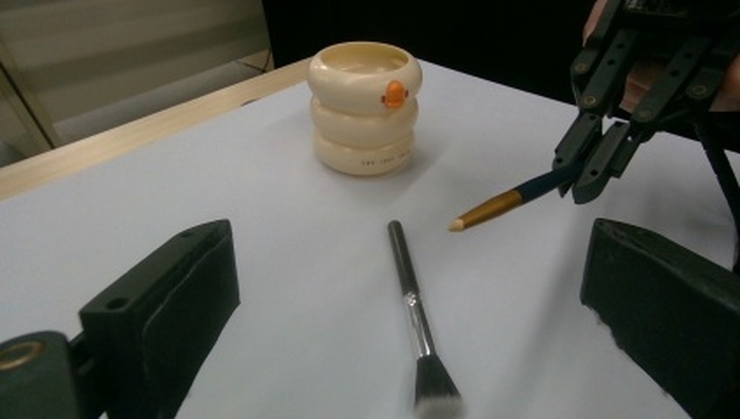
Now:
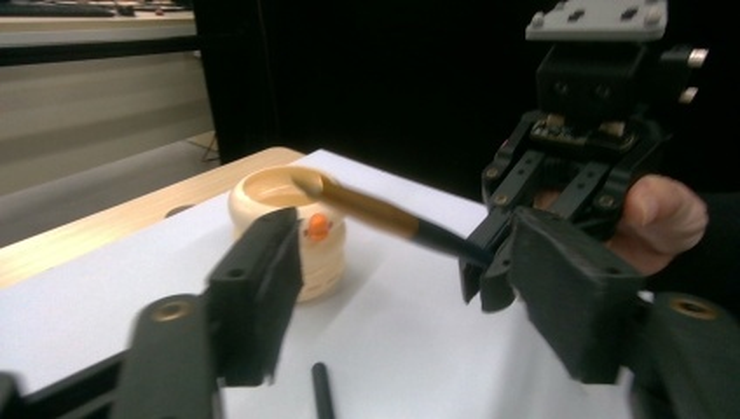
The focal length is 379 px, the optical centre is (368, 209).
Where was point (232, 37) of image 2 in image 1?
out of view
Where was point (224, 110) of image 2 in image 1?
[278, 25]
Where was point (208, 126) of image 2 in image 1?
[262, 44]
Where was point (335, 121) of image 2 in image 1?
[392, 33]
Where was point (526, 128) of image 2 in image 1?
moved
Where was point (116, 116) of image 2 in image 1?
[175, 33]
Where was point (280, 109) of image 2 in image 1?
[334, 22]
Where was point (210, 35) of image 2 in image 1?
out of view
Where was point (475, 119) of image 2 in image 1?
[548, 22]
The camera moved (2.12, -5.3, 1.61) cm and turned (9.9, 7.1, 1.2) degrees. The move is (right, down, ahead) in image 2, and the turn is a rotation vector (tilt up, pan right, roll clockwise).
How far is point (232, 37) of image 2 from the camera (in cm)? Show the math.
In image 1: out of view, so can't triangulate
Estimated depth ≈ 122.4 cm
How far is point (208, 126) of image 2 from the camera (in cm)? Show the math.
In image 1: (262, 44)
Lens distortion: small
Corrected for the turn = (262, 44) rotated by (-9.9, -7.1, -1.2) degrees = (214, 115)
Parallax in y = 115 - 126 = -11 px
Pixels from centre = 115 - 209 = -94 px
Depth = (focal length * move down - pixels from centre * move ahead) / parallax = (379 * (-5.3) - (-94) * 1.61) / (-11) = (-2008.7 - (-151.34)) / (-11) = -1857.36 / (-11) = 168.9 cm
